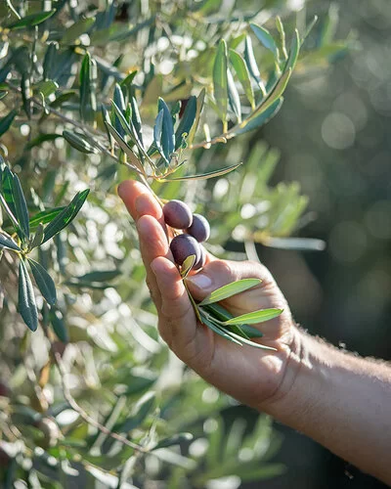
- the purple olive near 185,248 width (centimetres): 1.8
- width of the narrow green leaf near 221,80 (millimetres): 9
